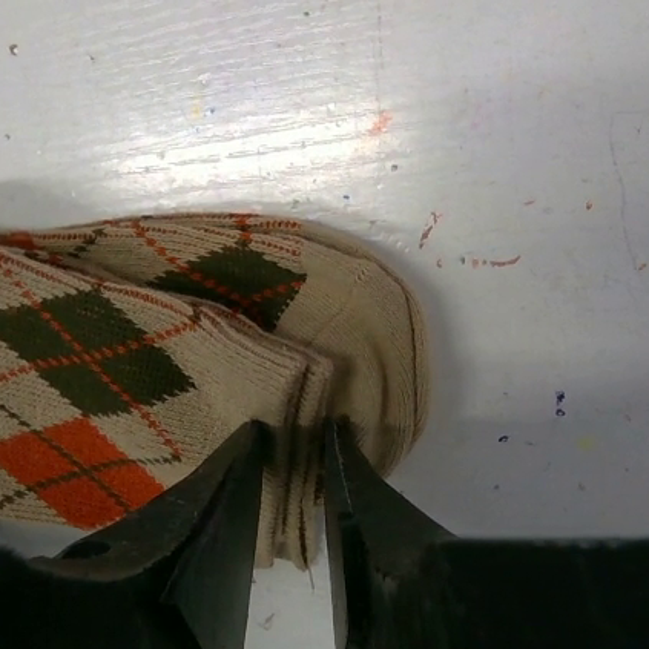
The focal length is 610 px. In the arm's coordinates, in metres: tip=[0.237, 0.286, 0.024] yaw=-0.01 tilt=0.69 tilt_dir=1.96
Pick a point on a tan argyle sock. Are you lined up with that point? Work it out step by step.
Tan argyle sock: pixel (43, 375)
Going straight down, the gripper lands at: (291, 439)
Offset right in the picture ≈ -0.067 m
Offset up in the picture ≈ 0.013 m
Picture right, in the arm's axes = (cos(yaw), sin(yaw)) = (cos(-0.01), sin(-0.01)) = (1.000, -0.010)
Picture up, in the arm's axes = (-sin(yaw), cos(yaw)) = (0.010, 1.000)
Move = offset right * picture right + offset up * picture up = -0.067 * (1.000, -0.010) + 0.013 * (0.010, 1.000) = (-0.067, 0.014) m
Goal = tip + move = (0.237, 0.286) + (-0.067, 0.014) = (0.170, 0.300) m
Length of the move = sqrt((-0.067)^2 + 0.014^2) = 0.068 m
Lined up (within 0.02 m)? 0.068 >= 0.02, so no
